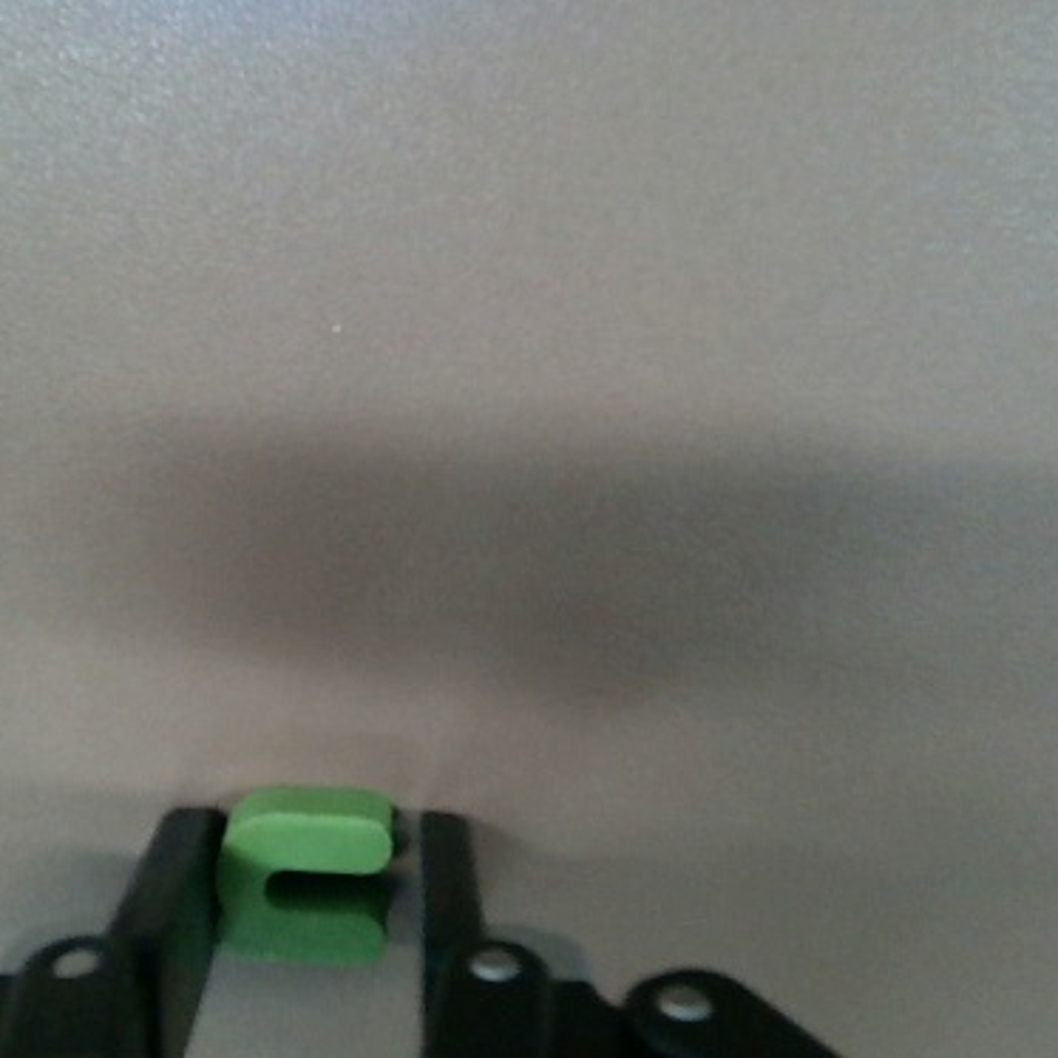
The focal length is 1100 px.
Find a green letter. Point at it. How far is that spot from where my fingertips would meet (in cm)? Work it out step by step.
Where the fingertips would meet: at (323, 883), depth: about 16.4 cm
Green letter: at (304, 872), depth: about 15.7 cm
Ahead = object depth - fingertip depth = 15.7 - 16.4 = -0.7 cm
Right of the fingertips: about -0.2 cm
Down from the fingertips: about -0.4 cm
Distance = sqrt(ahead^2 + right^2 + down^2) = sqrt((-0.7)^2 + (-0.2)^2 + (-0.4)^2) = 0.8 cm
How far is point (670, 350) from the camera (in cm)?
14.3
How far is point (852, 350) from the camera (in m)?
0.143
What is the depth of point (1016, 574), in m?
0.149
